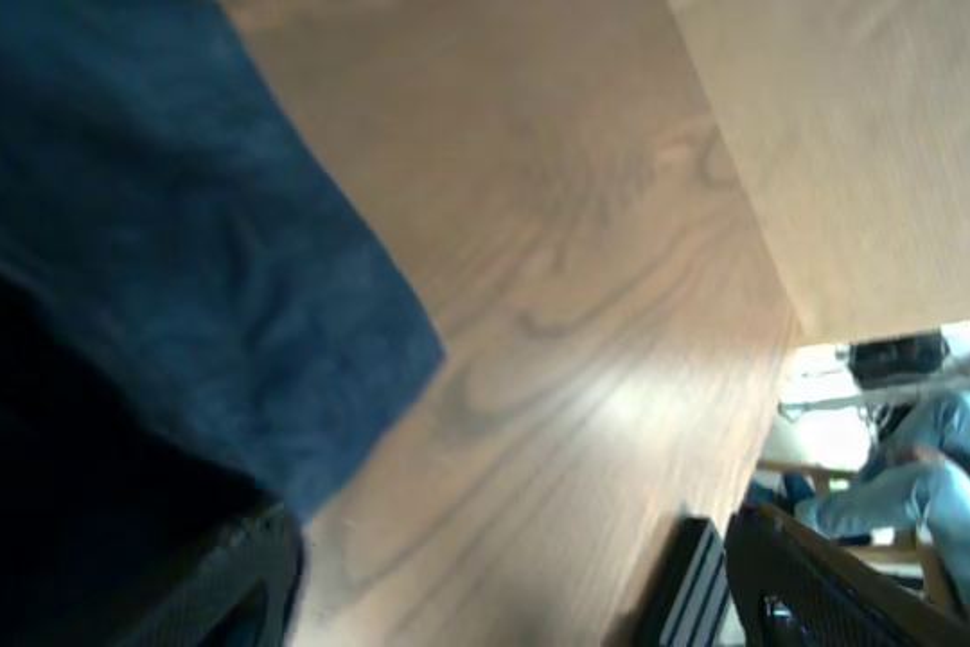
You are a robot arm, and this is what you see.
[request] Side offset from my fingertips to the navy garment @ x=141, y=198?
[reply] 13.4cm to the left.
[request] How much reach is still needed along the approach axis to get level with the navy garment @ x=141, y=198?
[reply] 13.3cm.
